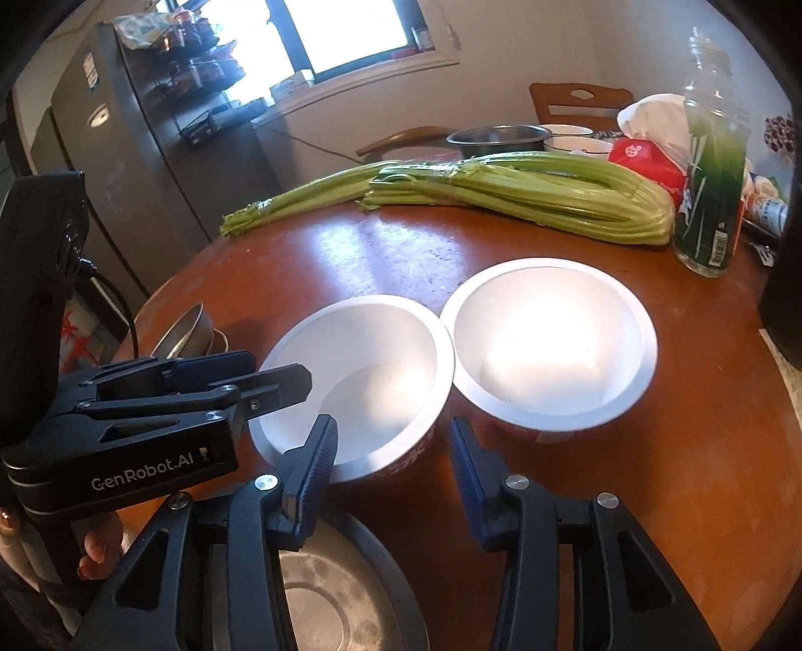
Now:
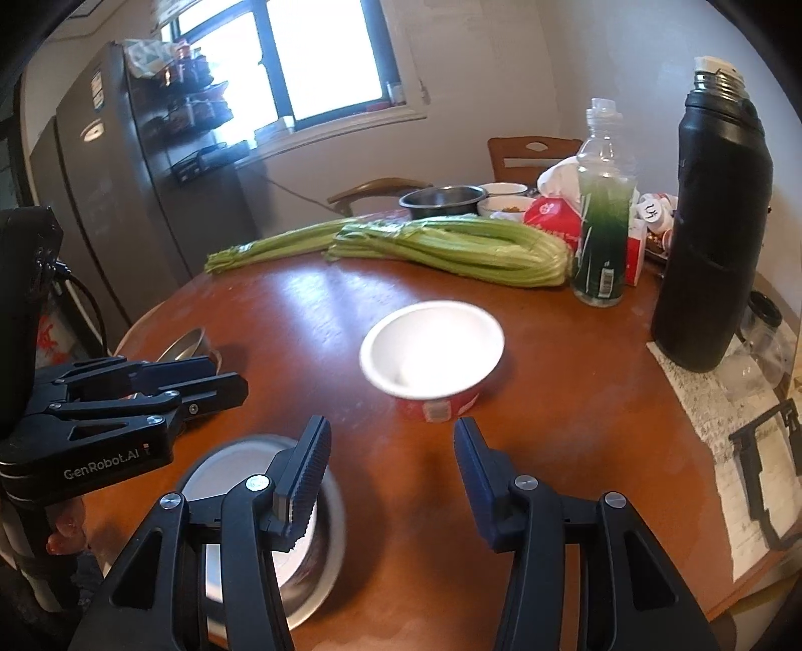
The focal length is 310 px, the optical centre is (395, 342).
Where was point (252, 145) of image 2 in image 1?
[269, 103]
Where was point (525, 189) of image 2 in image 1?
[590, 132]
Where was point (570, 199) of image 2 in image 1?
[659, 142]
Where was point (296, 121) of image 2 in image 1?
[315, 74]
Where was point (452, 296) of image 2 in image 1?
[535, 251]
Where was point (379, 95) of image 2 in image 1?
[404, 42]
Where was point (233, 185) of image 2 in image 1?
[252, 145]
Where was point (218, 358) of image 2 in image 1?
[224, 339]
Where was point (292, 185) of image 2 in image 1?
[316, 139]
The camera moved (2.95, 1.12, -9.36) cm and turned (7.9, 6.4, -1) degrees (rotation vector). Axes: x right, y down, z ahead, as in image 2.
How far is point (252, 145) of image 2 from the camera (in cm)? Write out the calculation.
Match in image 1: (269, 103)
Lens distortion: too large to triangulate
Depth by eye ≈ 115.2 cm
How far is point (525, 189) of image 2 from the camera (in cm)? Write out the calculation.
Match in image 1: (590, 132)
Lens distortion: too large to triangulate
Depth by eye ≈ 52.0 cm
